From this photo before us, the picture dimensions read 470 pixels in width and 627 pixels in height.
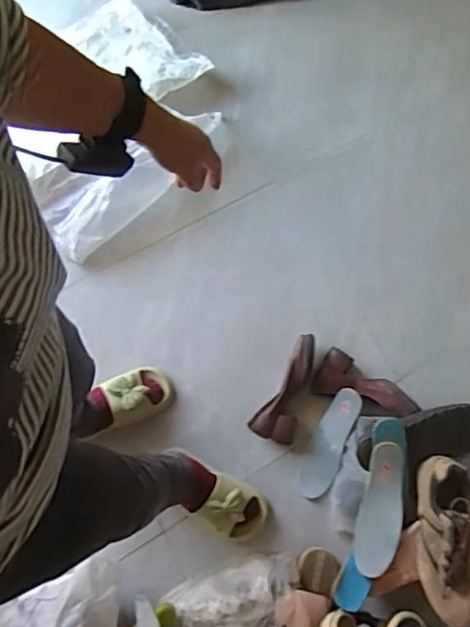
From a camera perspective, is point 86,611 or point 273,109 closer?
point 86,611

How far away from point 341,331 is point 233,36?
860 millimetres

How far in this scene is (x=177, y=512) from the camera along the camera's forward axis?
116.9 centimetres

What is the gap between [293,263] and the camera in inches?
51.85

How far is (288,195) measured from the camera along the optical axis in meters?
1.34

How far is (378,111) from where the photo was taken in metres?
1.36

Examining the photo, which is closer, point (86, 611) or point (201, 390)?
point (86, 611)

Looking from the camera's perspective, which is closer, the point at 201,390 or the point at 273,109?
the point at 201,390

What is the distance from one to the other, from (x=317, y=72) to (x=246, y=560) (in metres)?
1.17

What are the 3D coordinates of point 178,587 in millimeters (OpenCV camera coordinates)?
(-94, 507, 1131)

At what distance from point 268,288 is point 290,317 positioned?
0.297 feet

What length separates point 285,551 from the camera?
1139 mm

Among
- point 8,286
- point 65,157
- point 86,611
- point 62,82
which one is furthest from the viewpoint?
point 86,611

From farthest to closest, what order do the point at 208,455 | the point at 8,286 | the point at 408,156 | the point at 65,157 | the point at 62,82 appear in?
the point at 408,156, the point at 208,455, the point at 65,157, the point at 62,82, the point at 8,286

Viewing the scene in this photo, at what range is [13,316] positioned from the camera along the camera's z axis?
289 mm

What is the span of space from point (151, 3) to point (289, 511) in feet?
4.47

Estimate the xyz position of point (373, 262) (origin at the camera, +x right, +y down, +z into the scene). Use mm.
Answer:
(345, -130, 1291)

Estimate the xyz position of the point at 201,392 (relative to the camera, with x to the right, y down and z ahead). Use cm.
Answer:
(-6.3, 16.2, 124.0)

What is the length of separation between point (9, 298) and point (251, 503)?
0.94 meters

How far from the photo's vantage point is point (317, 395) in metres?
1.18

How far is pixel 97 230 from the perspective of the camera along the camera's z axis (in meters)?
1.30

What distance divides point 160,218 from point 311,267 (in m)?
0.39

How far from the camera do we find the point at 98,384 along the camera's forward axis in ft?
3.95
